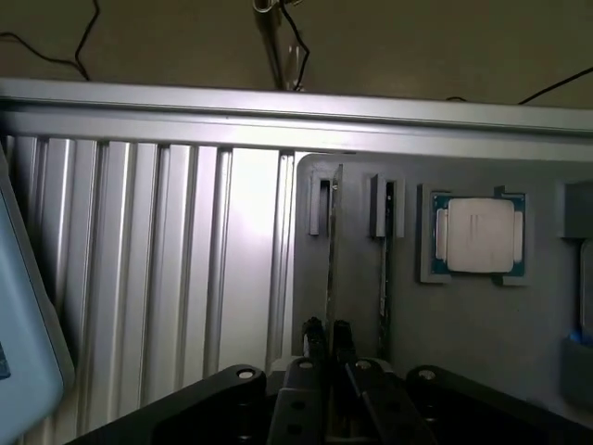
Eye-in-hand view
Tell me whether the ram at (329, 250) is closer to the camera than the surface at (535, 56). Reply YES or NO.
YES
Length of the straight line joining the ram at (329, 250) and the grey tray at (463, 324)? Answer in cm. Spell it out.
nine centimetres
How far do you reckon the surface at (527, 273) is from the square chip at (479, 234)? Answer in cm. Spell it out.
four centimetres
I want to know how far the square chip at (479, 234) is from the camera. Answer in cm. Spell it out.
twenty centimetres
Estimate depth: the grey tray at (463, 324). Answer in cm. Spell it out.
twenty-one centimetres
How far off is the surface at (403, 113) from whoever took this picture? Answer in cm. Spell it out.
twenty-three centimetres
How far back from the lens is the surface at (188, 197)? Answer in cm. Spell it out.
twenty-three centimetres
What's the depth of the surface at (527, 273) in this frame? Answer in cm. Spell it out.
twenty centimetres
